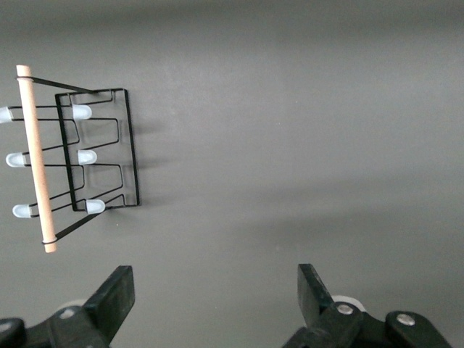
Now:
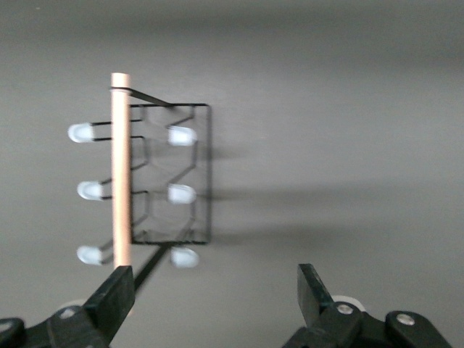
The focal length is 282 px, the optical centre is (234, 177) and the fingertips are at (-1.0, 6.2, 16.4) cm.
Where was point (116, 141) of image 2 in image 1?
[26, 121]
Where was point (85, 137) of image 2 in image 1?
[6, 118]
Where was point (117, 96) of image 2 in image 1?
[22, 84]
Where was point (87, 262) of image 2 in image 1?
[19, 216]
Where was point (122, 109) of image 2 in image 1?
[27, 95]
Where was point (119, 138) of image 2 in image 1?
[29, 119]
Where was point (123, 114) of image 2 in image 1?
[29, 99]
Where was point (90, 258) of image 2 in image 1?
[22, 213]
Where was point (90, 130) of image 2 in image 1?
[9, 112]
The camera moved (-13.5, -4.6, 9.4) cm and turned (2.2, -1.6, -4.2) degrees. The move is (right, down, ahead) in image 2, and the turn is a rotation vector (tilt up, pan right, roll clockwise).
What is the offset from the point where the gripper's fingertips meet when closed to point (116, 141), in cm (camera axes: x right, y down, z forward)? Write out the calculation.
Same point in image 1: (26, 121)
Lens distortion: small
Corrected for the turn = (26, 121) rotated by (-2.2, 1.6, 4.2) degrees = (44, 119)
Parallax in x = 44 - 116 = -72 px
Pixels from centre = 44 - 234 = -190 px
Depth = (focal length * move right - pixels from centre * move ahead) / parallax = (282 * (-13.5) - (-190) * 9.4) / (-72) = (-3807 - (-1786)) / (-72) = -2021 / (-72) = 28.1 cm
Right of the camera = (x - centre x) * depth / focal length = (116 - 234) * 28.1 / 282 = -11.8 cm
Down from the camera = (y - centre y) * depth / focal length = (141 - 177) * 28.1 / 282 = -3.6 cm
From the fingertips = (right, down, depth) - fingertips = (-11.8, -3.6, 28.1) - (-1.0, 6.2, 16.4) = (-10.8, -9.8, 11.7) cm
Would the fingertips close on that exact spot? no
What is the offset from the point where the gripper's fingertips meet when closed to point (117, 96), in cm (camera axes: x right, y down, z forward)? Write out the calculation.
Same point in image 1: (22, 84)
Lens distortion: small
Corrected for the turn = (22, 84) rotated by (-2.2, 1.6, 4.2) degrees = (43, 83)
Parallax in x = 43 - 117 = -74 px
Pixels from centre = 43 - 234 = -191 px
Depth = (focal length * move right - pixels from centre * move ahead) / parallax = (282 * (-13.5) - (-191) * 9.4) / (-74) = (-3807 - (-1795.4)) / (-74) = -2011.6 / (-74) = 27.2 cm
Right of the camera = (x - centre x) * depth / focal length = (117 - 234) * 27.2 / 282 = -11.3 cm
Down from the camera = (y - centre y) * depth / focal length = (96 - 177) * 27.2 / 282 = -7.8 cm
From the fingertips = (right, down, depth) - fingertips = (-11.3, -7.8, 27.2) - (-1.0, 6.2, 16.4) = (-10.3, -14.0, 10.8) cm
Would the fingertips close on that exact spot? no
